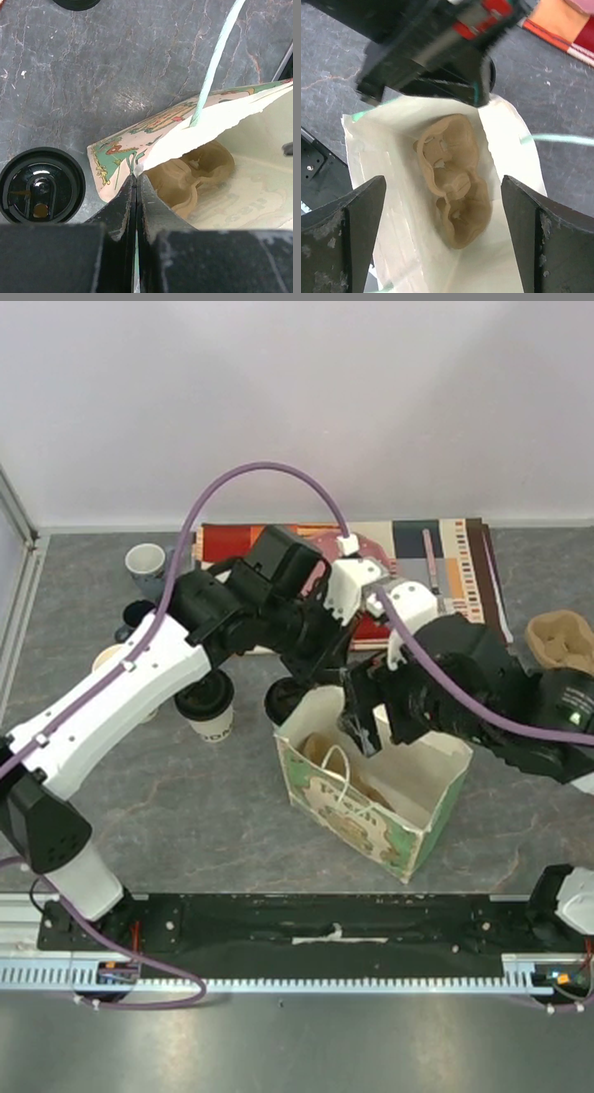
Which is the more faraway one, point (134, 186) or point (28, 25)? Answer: point (28, 25)
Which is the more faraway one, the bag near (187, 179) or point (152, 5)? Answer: point (152, 5)
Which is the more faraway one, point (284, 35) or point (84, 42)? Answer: point (284, 35)
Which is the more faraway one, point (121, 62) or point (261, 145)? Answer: point (121, 62)
